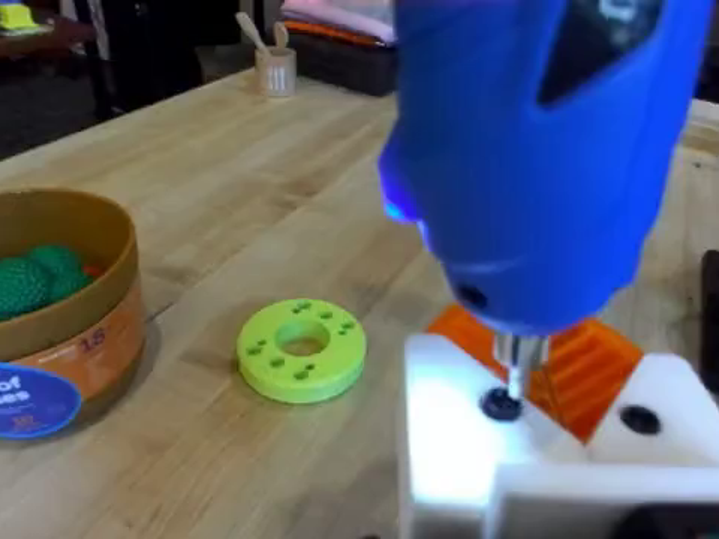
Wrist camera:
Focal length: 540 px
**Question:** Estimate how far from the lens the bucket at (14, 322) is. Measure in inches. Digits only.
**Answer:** 10.7

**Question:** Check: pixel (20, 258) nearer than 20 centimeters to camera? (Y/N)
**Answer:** N

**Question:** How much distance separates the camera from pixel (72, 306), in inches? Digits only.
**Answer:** 11.4

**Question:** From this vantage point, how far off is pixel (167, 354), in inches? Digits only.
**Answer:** 15.5

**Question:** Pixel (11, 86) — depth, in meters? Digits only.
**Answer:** 3.138

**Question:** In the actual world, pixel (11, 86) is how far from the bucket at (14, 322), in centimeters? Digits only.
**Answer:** 354.0

